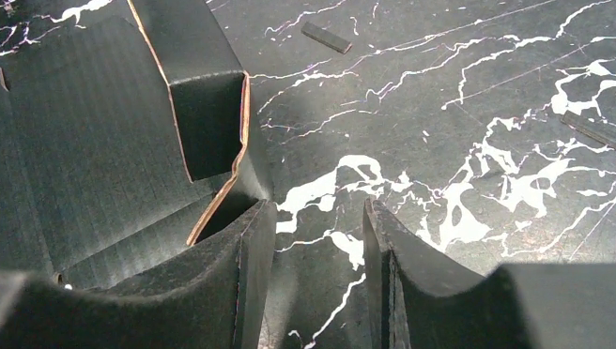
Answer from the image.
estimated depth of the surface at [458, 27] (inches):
8.5
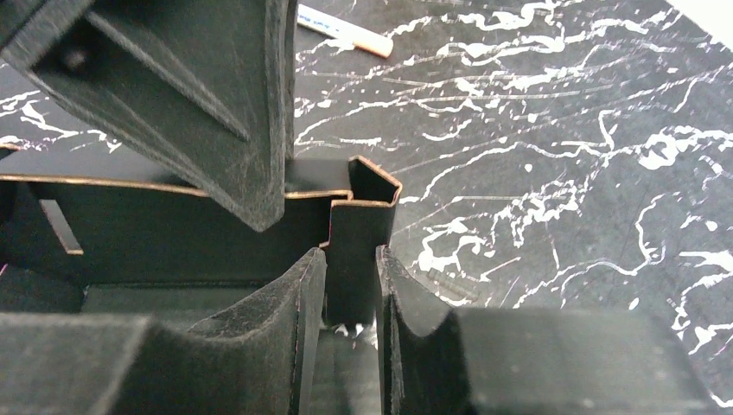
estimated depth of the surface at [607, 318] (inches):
1.3
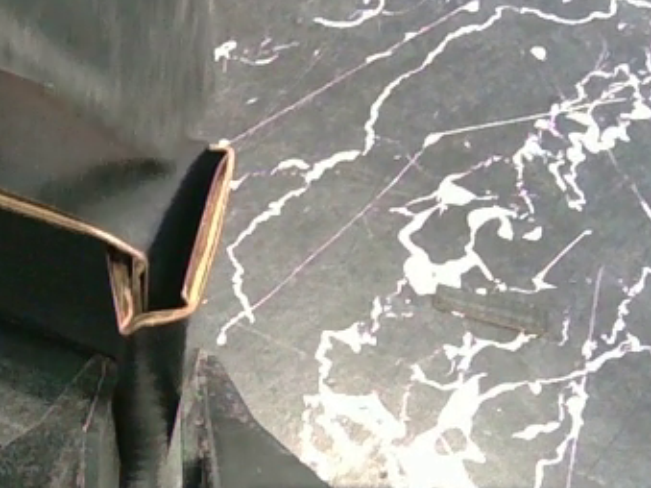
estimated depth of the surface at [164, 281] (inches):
3.9
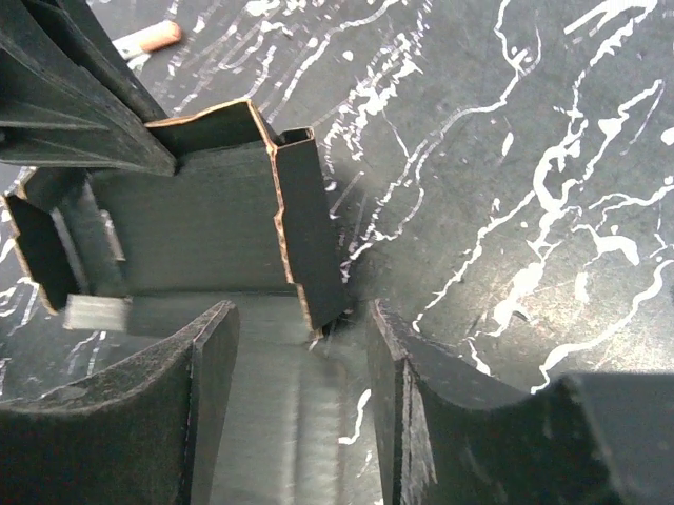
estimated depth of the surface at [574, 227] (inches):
7.3
